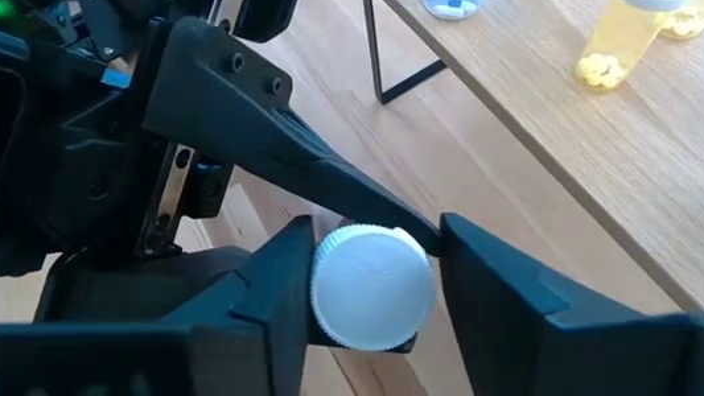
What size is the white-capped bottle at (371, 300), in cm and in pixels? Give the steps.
Actual size ~ 2.6 cm
Edges: (371, 350), (373, 225)
Size in pixels = sqrt((373 - 371)**2 + (350 - 225)**2) = 125 px
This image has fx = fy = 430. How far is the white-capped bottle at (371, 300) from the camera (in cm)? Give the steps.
Depth = focal length * actual size / size in pixels = 430 * 2.6 / 125 = 8.9 cm
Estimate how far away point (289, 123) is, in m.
0.117
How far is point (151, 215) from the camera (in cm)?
11.3
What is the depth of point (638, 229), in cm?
17.7
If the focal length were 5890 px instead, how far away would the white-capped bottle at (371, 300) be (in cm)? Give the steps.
Depth = focal length * actual size / size in pixels = 5890 * 2.6 / 125 = 122.5 cm
